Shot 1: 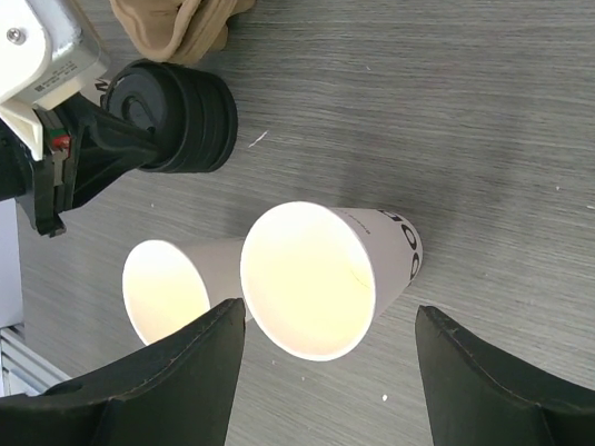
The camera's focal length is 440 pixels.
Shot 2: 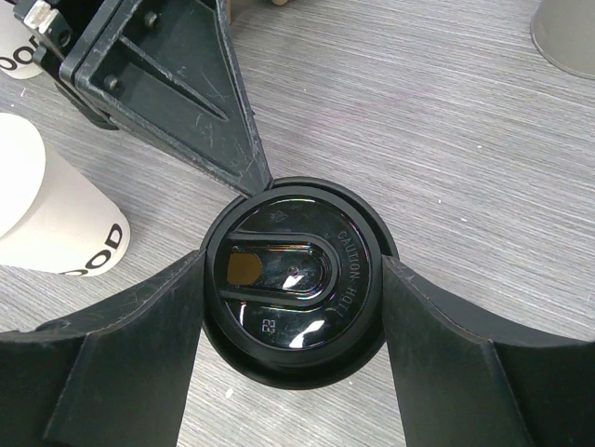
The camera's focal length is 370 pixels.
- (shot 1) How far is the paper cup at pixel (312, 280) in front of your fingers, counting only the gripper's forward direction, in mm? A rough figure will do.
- 82 millimetres.
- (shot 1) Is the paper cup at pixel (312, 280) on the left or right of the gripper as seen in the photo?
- Left.
